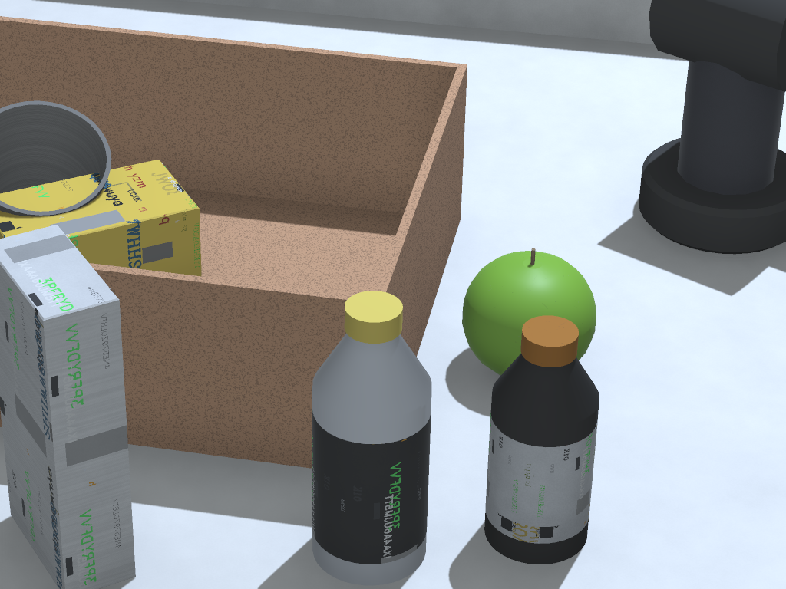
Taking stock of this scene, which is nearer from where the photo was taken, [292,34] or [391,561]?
[391,561]

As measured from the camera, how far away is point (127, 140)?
149.3 centimetres

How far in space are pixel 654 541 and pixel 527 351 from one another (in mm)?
150

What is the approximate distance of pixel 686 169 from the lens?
1.458m

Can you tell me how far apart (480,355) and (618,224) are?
0.744ft

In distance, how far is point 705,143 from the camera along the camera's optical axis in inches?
56.50

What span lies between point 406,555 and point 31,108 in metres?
0.428

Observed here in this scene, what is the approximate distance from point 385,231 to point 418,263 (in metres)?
0.166

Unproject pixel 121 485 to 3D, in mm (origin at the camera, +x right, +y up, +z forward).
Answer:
(-143, -101, 1118)

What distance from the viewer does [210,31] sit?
1726 millimetres

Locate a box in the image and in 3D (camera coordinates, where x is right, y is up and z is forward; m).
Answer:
(64, 410), at (-0.166, -0.059, 1.075)

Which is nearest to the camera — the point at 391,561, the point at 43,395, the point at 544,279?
the point at 43,395

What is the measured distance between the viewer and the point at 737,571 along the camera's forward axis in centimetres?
117.0

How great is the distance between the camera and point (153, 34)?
1.447 m

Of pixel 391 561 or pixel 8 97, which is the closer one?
pixel 391 561

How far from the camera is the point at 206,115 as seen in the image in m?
1.470

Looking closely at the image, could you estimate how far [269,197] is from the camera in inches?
58.90

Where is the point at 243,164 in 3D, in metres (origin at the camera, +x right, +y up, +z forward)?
(-0.104, 0.091, 1.485)
